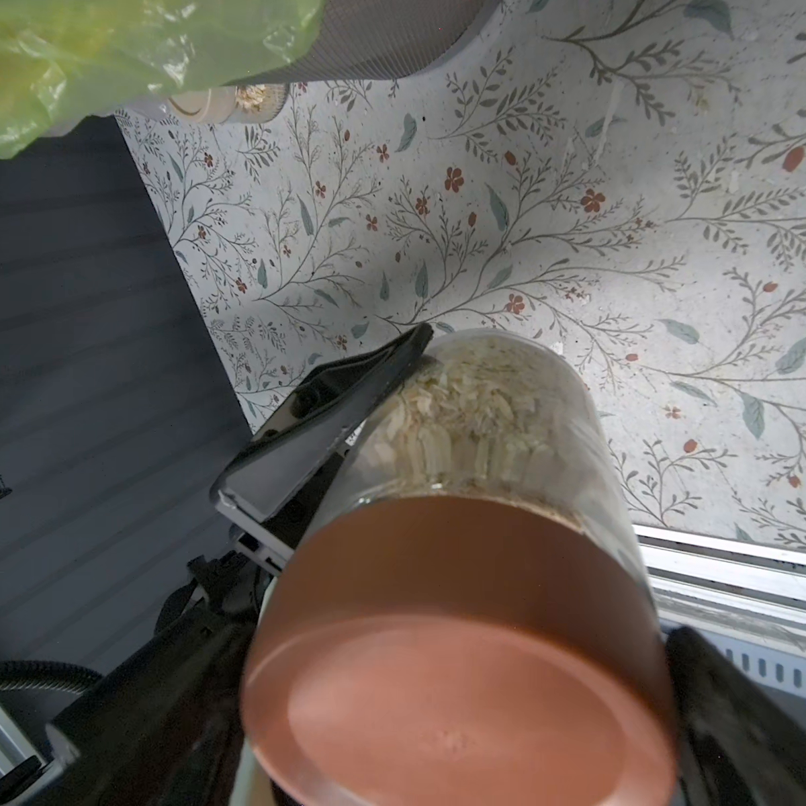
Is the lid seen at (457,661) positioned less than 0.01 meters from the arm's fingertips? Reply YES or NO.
NO

